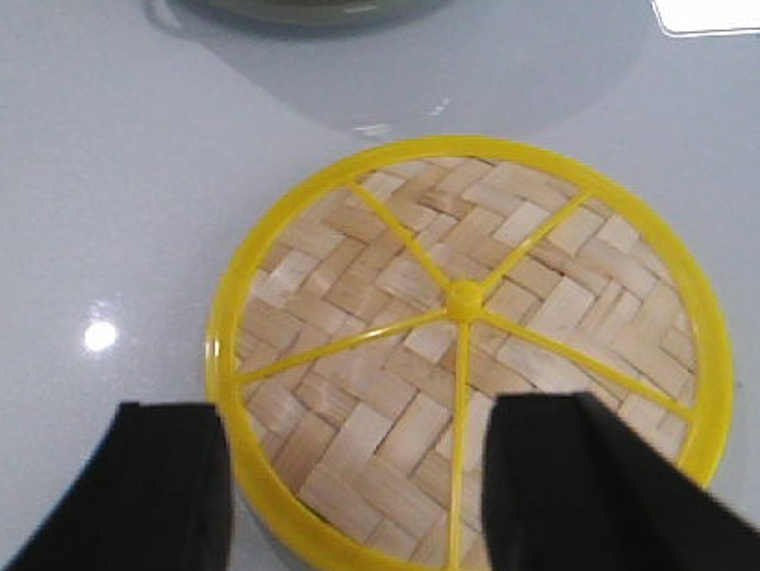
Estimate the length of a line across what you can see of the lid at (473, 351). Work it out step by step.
Real span: about 22.0 cm
Edges: (247, 498), (666, 227)
Apparent span = sqrt((666 - 247)^2 + (498 - 227)^2) = 499 px
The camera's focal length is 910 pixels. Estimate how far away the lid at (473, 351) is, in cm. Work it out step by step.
Distance from the camera = focal length * real span / apparent span = 910 * 22.0 / 499 = 40.1 cm
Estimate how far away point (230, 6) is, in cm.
50.0
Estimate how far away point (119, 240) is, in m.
0.450
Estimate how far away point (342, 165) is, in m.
0.447
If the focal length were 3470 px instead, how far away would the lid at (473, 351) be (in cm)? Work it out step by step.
Distance from the camera = focal length * real span / apparent span = 3470 * 22.0 / 499 = 153.0 cm
